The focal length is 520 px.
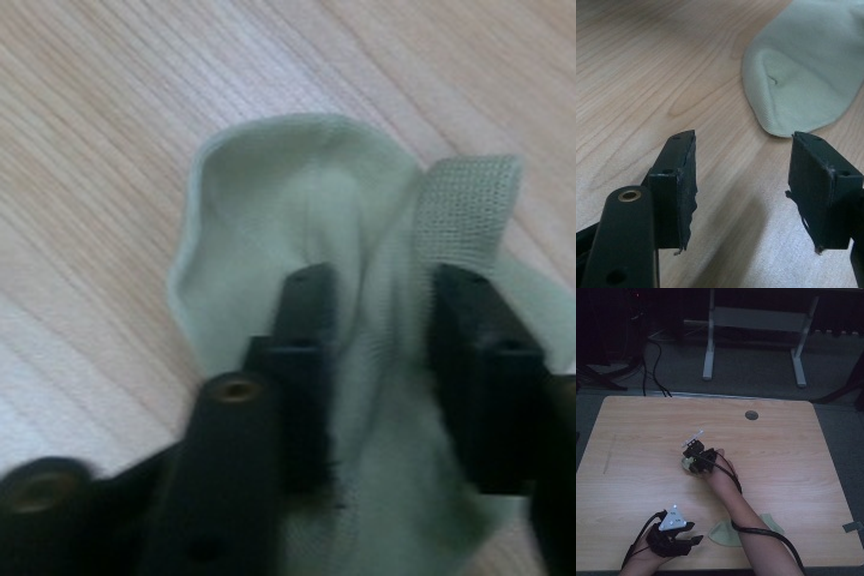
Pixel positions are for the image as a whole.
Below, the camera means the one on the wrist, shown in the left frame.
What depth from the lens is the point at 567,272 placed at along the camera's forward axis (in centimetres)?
11.8

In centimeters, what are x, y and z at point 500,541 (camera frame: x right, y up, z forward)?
(3.8, -4.5, 8.9)

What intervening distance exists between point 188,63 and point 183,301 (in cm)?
6.0

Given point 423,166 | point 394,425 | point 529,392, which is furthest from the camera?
point 423,166

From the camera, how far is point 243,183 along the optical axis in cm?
9.7

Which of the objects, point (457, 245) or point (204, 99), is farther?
point (204, 99)

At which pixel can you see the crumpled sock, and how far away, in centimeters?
(260, 204), 9.8 centimeters

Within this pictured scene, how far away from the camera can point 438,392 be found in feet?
0.289

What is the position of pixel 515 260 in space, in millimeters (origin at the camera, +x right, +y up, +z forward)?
(50, 6, 111)

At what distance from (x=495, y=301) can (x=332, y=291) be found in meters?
0.027

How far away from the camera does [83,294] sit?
112 mm

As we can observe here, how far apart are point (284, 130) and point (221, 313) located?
0.035 meters

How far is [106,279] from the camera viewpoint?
0.371ft

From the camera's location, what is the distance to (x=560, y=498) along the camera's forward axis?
0.201 feet

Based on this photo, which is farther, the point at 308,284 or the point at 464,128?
the point at 464,128

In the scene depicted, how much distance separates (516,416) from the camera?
7.1 centimetres

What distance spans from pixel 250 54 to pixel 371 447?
3.69 inches

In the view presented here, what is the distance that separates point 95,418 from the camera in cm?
10.7
